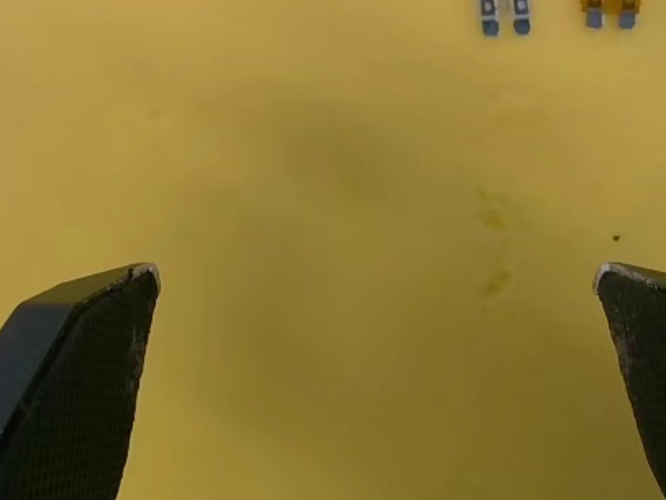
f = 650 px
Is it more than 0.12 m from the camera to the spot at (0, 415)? no
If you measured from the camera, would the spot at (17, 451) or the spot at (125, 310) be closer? spot at (17, 451)
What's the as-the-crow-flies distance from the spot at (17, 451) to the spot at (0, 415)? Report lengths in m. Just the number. 0.004
